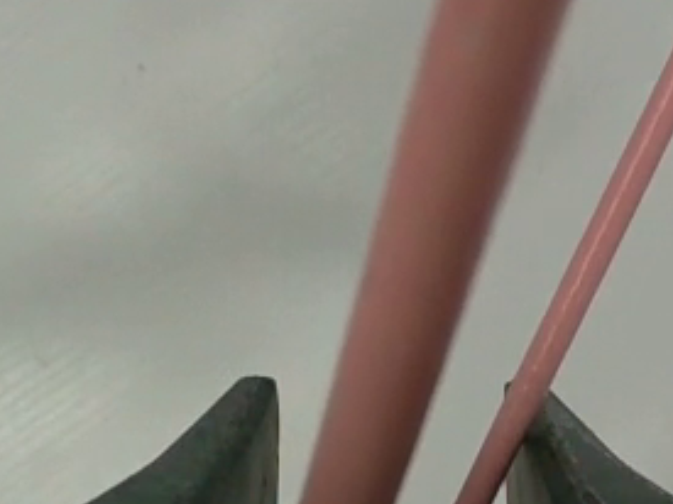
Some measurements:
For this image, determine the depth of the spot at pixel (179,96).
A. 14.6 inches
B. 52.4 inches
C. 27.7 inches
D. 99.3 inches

A.

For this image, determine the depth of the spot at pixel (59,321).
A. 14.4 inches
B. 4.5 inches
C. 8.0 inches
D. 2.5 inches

A.

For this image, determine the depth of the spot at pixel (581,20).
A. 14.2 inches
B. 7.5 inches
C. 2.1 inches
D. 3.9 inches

A.

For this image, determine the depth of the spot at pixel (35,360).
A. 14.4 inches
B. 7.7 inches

A.

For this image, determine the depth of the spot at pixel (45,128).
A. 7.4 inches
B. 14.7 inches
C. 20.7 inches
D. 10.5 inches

B.

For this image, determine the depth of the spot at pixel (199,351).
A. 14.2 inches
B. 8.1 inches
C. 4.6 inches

A.

